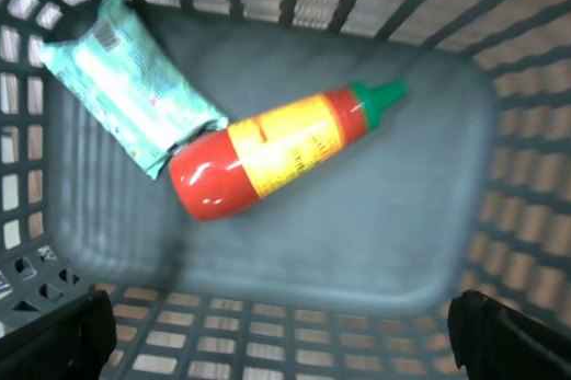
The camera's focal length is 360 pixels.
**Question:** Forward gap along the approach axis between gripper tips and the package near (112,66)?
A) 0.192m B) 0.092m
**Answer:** A

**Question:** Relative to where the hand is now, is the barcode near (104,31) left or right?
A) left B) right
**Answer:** A

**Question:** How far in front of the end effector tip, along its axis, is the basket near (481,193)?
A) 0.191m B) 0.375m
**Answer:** A

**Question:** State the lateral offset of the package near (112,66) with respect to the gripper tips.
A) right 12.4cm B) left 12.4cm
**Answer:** B

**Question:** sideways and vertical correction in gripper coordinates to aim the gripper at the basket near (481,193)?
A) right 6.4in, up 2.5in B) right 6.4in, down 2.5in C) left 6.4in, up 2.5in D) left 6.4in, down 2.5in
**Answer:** B

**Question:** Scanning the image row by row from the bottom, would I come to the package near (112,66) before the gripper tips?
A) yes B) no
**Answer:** B

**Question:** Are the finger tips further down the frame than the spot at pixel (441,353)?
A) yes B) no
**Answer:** B

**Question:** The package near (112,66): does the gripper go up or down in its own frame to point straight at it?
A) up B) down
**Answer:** A

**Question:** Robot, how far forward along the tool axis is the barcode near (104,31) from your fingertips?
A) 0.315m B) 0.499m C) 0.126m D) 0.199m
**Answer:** D

